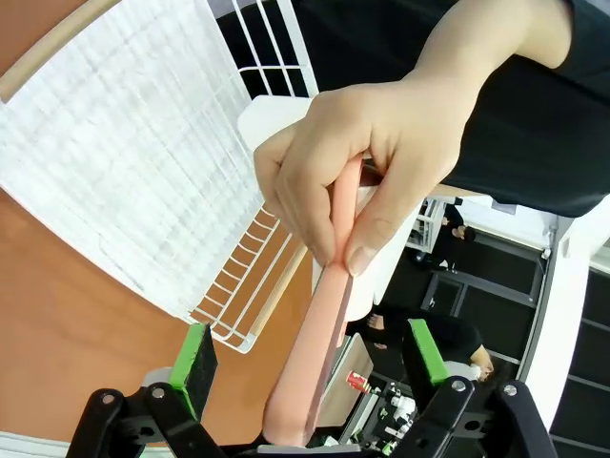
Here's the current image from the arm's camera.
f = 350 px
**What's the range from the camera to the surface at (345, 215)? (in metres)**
It's 0.193 m away.

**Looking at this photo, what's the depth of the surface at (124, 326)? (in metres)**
The surface at (124, 326) sits about 0.415 m away.

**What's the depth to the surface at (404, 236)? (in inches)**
It's 65.3 in away.

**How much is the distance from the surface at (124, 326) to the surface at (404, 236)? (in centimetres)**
They're about 145.2 cm apart.

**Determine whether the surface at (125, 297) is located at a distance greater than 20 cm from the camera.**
yes

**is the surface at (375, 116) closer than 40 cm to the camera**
yes

